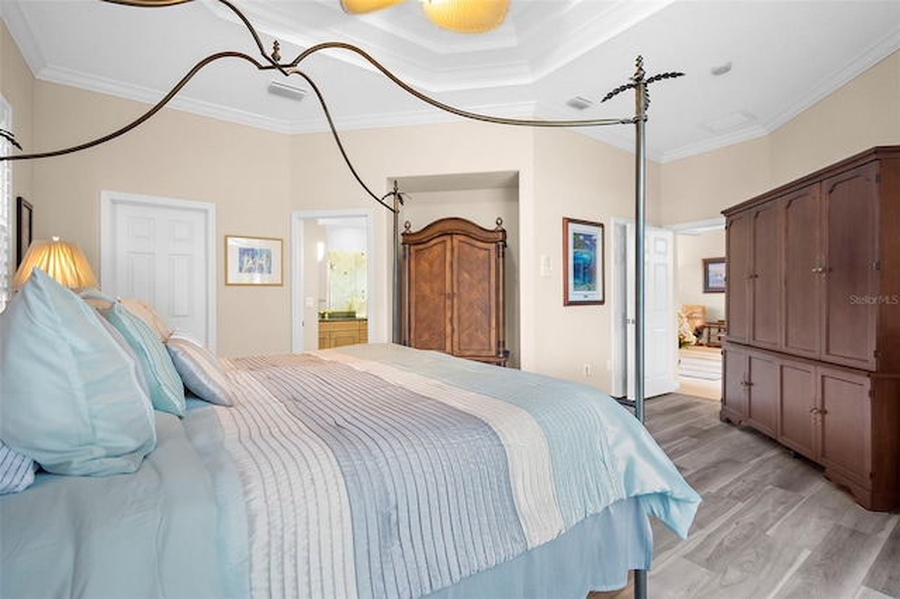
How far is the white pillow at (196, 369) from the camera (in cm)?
153.0
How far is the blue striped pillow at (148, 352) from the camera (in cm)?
134.6
